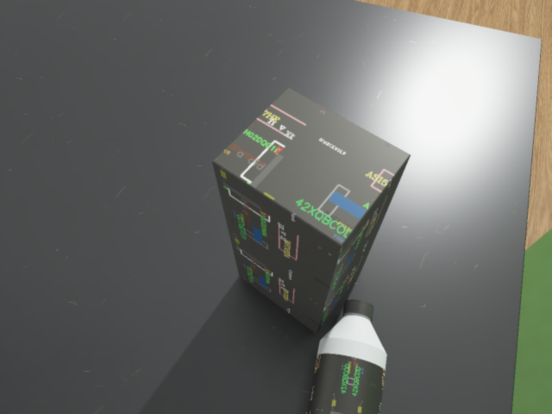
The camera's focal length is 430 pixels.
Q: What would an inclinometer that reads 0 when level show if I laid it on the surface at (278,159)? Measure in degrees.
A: 0 deg.
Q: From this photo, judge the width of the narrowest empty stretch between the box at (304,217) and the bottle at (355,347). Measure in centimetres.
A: 0.7 cm.
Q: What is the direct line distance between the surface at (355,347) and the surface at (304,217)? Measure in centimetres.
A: 17.2 cm.
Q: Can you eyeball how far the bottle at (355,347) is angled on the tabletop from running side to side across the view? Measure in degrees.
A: 76 deg.
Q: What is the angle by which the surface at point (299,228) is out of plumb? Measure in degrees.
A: 0 deg.
